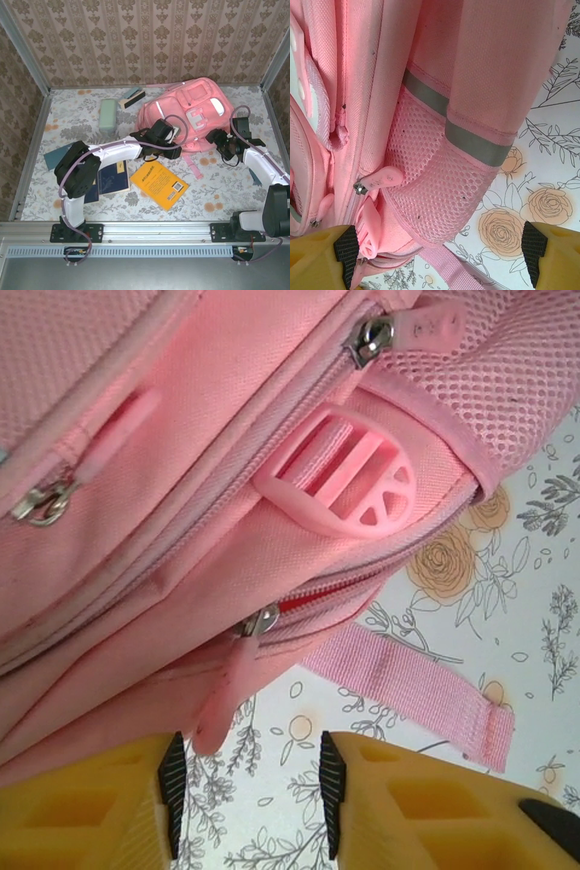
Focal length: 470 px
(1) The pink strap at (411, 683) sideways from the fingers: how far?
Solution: Right 6.5 centimetres
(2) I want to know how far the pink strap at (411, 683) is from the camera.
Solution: 19.0 centimetres
